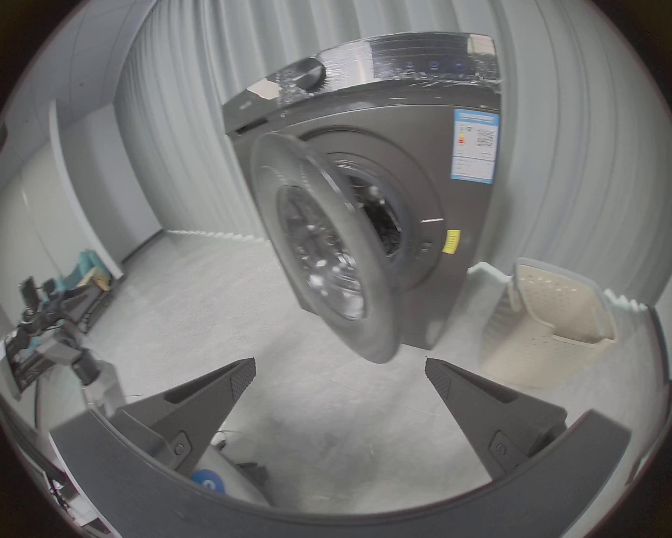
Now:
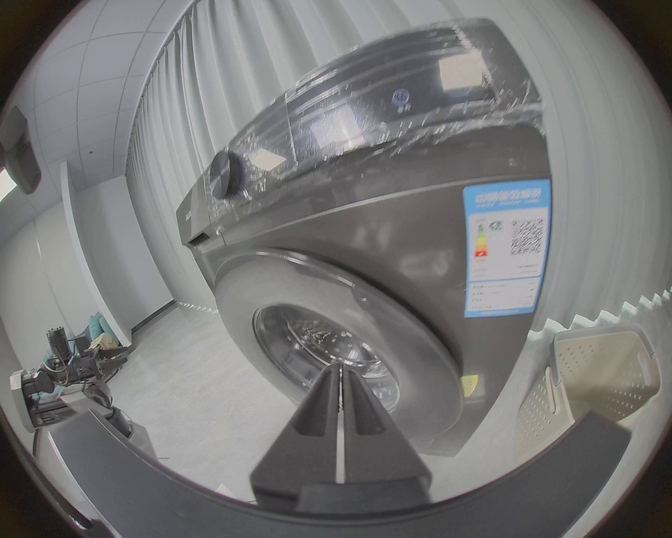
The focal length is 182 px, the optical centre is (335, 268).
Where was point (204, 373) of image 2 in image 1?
[203, 287]
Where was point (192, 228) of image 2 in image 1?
[250, 115]
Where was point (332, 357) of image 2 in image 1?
[341, 245]
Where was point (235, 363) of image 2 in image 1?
[234, 275]
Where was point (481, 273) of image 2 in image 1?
[461, 152]
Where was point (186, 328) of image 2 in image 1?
[179, 251]
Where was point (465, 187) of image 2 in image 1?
[455, 108]
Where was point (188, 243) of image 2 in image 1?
[234, 131]
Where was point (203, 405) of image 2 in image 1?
[204, 313]
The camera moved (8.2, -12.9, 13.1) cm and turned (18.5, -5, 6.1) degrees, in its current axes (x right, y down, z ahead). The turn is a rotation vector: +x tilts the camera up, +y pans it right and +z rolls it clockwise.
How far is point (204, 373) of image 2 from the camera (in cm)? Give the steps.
Same point in image 1: (203, 287)
Lens distortion: too large to triangulate
Estimated depth ≈ 98.9 cm
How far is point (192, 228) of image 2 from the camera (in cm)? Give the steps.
Same point in image 1: (250, 115)
Lens distortion: too large to triangulate
Estimated depth ≈ 29.2 cm
